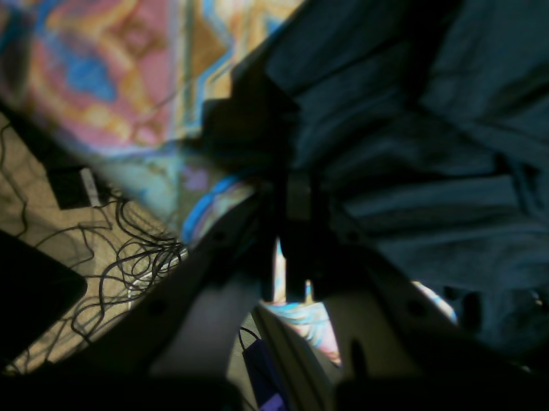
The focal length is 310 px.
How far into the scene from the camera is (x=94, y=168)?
0.126 m

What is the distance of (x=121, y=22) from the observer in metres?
0.112

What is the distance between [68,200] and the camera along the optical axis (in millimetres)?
816

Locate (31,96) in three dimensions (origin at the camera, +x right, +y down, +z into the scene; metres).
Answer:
(-0.082, -0.037, 0.110)

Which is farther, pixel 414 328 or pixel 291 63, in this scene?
pixel 291 63

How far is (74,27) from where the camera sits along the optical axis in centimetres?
10.9

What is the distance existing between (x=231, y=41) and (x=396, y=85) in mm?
74

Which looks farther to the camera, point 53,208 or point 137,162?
point 53,208

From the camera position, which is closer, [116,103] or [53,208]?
[116,103]

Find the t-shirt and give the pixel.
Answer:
[465, 172]

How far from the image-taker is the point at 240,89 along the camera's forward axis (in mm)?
132

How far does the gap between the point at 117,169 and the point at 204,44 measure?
5.9cm

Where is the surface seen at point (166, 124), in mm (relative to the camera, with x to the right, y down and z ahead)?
(-43, -32, 127)

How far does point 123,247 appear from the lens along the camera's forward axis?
88.9 cm

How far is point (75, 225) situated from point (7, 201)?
15.5 centimetres

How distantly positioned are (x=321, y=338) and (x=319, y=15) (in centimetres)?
17.7

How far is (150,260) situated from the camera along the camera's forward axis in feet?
3.023

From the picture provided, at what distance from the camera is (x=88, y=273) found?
0.879m
